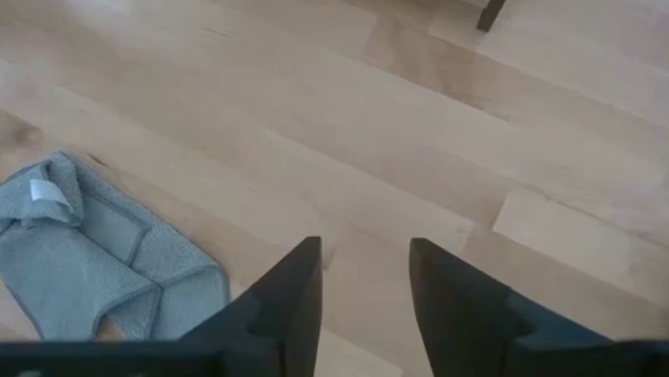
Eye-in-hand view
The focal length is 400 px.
Estimate the camera's range to the point at (609, 311).
Roughly 32.6 cm.
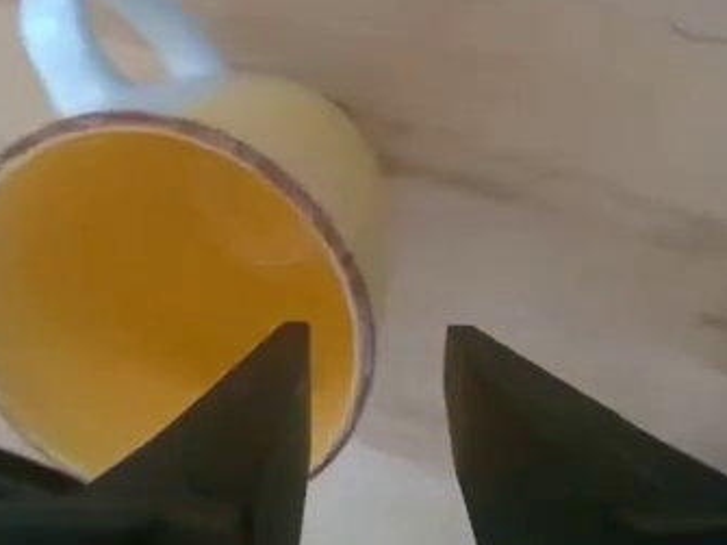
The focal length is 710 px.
Estimate the camera's range to the point at (472, 90).
Roughly 20.7 cm.
